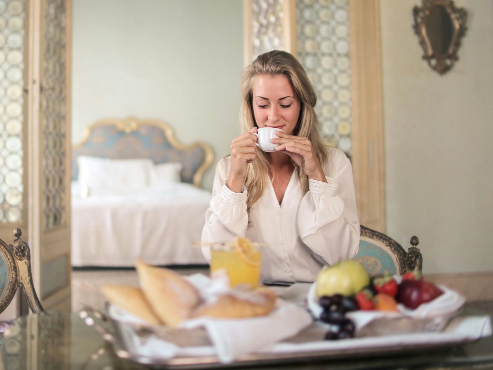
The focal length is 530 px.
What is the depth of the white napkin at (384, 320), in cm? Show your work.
Edge pixels: (306, 300), (463, 304)
True size ≈ 27.5 cm
Size in the image = √((463 − 306)² + (304 − 300)²) = 157 px
Distance = focal length × true size / size in the image = 530 × 27.5 / 157 = 92.8 cm
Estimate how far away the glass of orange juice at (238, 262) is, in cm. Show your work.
Edge pixels: (210, 263), (261, 263)
True size ≈ 10.3 cm
Size in the image = 261 − 210 = 51 px
Distance = focal length × true size / size in the image = 530 × 10.3 / 51 = 107.0 cm
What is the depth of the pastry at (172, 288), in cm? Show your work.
Edge pixels: (138, 259), (185, 319)
True size ≈ 13.0 cm
Size in the image = √((185 − 138)² + (319 − 259)²) = 76 px
Distance = focal length × true size / size in the image = 530 × 13.0 / 76 = 90.7 cm
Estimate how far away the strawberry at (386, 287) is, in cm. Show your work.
Edge pixels: (372, 281), (397, 288)
True size ≈ 5.0 cm
Size in the image = √((397 − 372)² + (288 − 281)²) = 26 px
Distance = focal length × true size / size in the image = 530 × 5.0 / 26 = 101.9 cm
